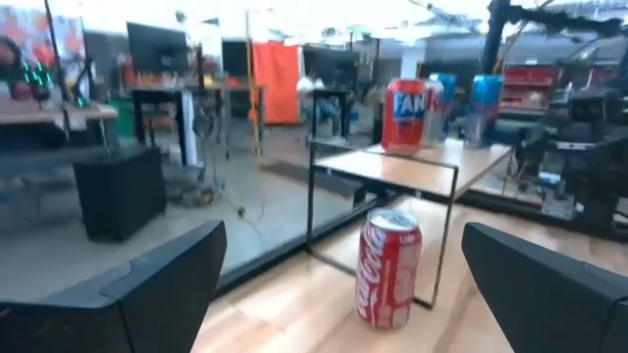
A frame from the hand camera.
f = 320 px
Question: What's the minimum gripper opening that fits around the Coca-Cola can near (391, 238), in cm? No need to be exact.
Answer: 6 centimeters

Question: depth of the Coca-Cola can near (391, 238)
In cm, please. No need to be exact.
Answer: 32 centimeters

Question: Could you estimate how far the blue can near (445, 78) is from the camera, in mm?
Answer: 638 millimeters

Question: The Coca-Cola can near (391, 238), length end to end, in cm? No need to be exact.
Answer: 13 centimeters

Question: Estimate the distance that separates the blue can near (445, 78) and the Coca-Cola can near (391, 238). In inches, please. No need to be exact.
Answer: 18 inches

